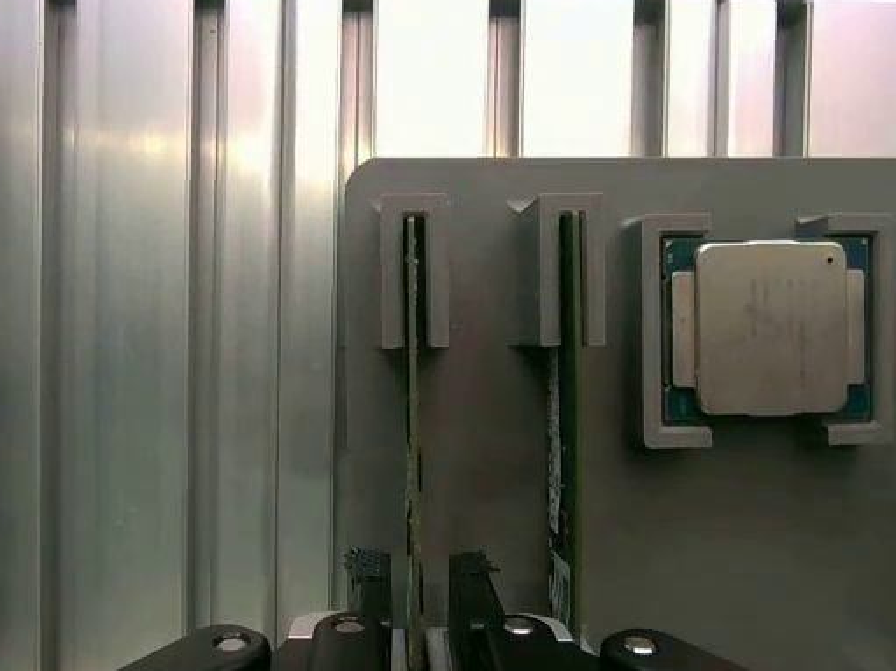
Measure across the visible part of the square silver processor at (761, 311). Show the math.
Actual size ≈ 4.3 cm
Opposite edges: (761, 242), (761, 416)
Apparent size = 416 - 242 = 174 px
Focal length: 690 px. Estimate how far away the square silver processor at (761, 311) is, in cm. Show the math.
Depth = focal length * actual size / apparent size = 690 * 4.3 / 174 = 17.1 cm
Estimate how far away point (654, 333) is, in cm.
17.1
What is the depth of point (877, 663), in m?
0.186
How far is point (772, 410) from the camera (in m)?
0.169
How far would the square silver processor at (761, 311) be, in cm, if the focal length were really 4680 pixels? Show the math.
Depth = focal length * actual size / apparent size = 4680 * 4.3 / 174 = 115.7 cm
